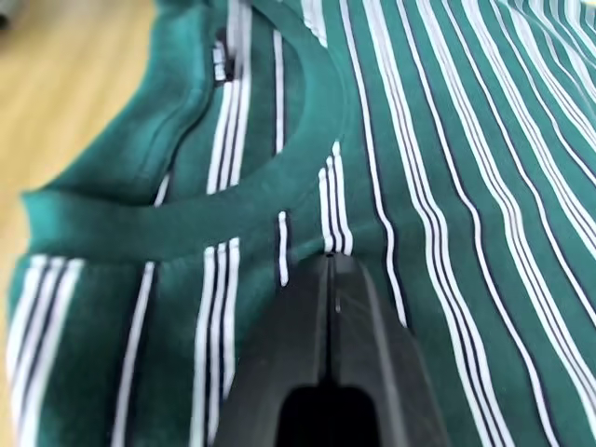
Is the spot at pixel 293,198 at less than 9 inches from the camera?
Yes
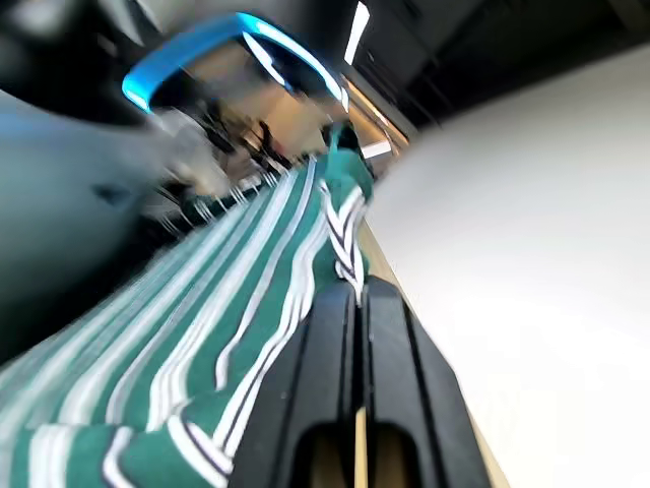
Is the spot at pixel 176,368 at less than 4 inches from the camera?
No
